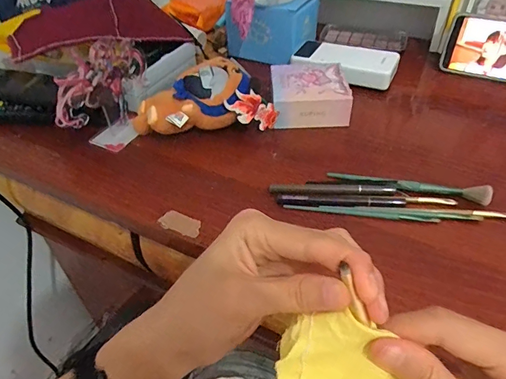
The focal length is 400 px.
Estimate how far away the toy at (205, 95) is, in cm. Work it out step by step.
Edge pixels: (132, 119), (279, 113)
Real span across the line of sight ≈ 17.8 cm
Span in the image = √((279 - 132)² + (119 - 113)²) = 147 px
Distance = focal length · real span / span in the image = 400 · 17.8 / 147 = 48.4 cm
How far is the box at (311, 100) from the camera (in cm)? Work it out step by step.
Edge pixels: (272, 97), (353, 97)
Real span across the line of sight ≈ 10.5 cm
Span in the image = 353 - 272 = 81 px
Distance = focal length · real span / span in the image = 400 · 10.5 / 81 = 51.9 cm
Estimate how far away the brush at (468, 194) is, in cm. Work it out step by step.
Edge pixels: (328, 177), (493, 190)
Real span across the line of sight ≈ 17.0 cm
Span in the image = √((493 - 328)² + (190 - 177)²) = 166 px
Distance = focal length · real span / span in the image = 400 · 17.0 / 166 = 41.0 cm
